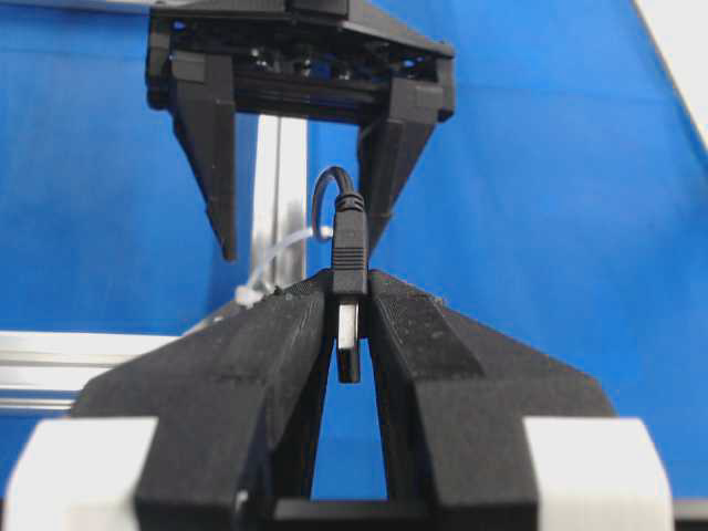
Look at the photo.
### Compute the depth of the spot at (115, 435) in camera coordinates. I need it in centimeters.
7

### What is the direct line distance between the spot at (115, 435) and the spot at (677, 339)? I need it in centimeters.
40

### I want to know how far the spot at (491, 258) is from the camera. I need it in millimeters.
424

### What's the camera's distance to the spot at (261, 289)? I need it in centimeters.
34

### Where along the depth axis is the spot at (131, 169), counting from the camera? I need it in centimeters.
43

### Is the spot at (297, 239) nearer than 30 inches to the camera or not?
Yes

